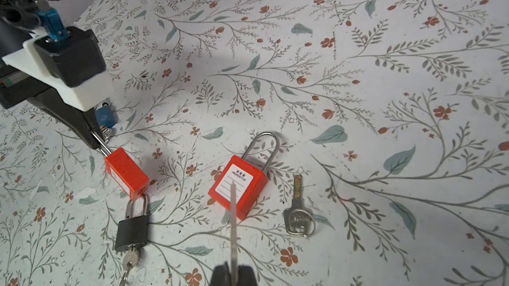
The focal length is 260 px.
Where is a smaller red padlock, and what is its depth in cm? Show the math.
Position in the image: (240, 174)
Edges: (231, 159), (266, 183)
Size in pixels = √((266 - 231)² + (183 - 159)²) = 42 px
True size ≈ 4.1 cm
Distance = focal length · true size / size in pixels = 260 · 4.1 / 42 = 25.4 cm
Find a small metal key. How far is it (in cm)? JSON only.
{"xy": [296, 215], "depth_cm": 22.6}
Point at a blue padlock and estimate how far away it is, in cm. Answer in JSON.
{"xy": [105, 118], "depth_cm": 37.2}
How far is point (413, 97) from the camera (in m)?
0.247
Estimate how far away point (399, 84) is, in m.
0.258
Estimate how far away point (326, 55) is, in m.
0.308
